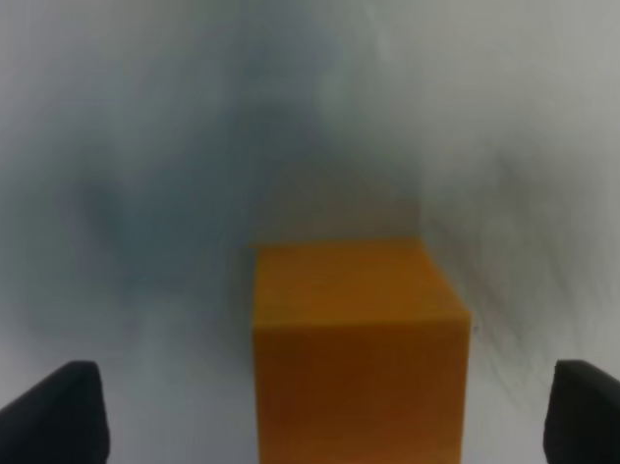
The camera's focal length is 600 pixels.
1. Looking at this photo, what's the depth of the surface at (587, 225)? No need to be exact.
Its depth is about 153 millimetres.
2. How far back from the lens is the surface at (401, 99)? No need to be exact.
Somewhere near 142 millimetres.
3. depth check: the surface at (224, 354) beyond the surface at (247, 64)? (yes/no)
yes
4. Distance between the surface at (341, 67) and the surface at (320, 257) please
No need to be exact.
Best guess: 45 millimetres.
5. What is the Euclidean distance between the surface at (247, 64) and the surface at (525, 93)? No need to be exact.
Straight line: 66 millimetres.
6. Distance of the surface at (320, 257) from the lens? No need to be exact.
About 144 millimetres.
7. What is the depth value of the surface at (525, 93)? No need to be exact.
It's about 143 millimetres away.
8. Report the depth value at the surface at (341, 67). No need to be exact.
Somewhere near 139 millimetres.
